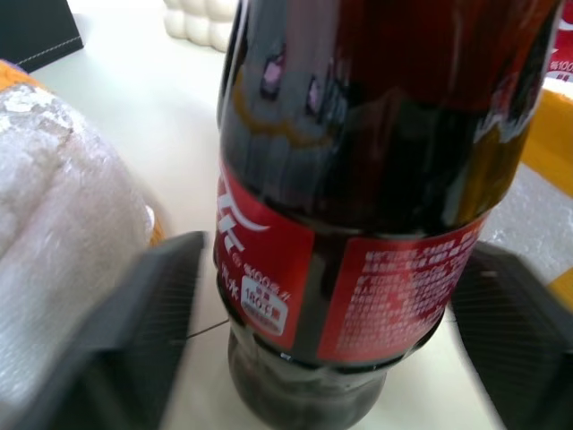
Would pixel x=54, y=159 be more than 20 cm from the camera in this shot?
No

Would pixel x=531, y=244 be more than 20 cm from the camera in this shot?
No

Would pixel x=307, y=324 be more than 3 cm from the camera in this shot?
Yes

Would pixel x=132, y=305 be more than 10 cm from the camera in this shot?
No

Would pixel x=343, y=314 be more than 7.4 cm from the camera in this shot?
No

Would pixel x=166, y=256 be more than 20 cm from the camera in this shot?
No

